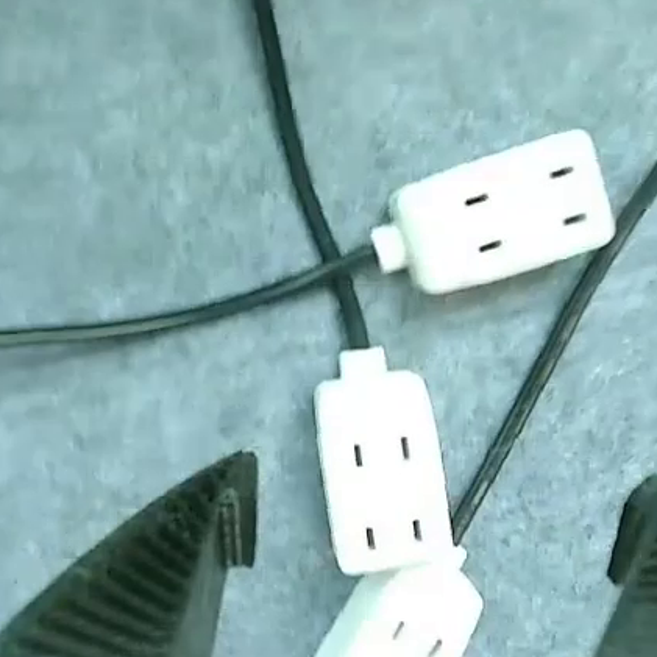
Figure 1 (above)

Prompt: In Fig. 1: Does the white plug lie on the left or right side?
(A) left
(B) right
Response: (B)

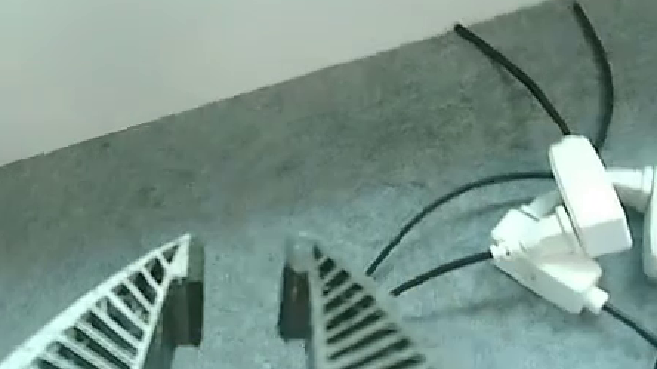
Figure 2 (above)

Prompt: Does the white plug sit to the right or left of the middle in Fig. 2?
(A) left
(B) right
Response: (B)

